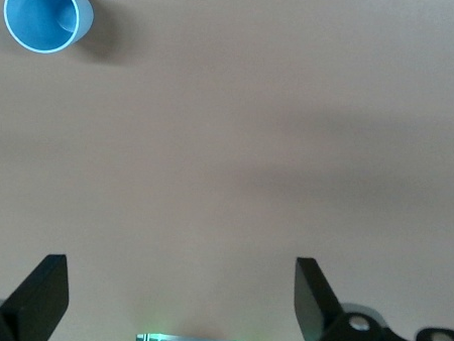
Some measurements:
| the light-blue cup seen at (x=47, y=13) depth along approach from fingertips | 347 mm |
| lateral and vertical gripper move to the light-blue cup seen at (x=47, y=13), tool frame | 190 mm to the left, 159 mm up |
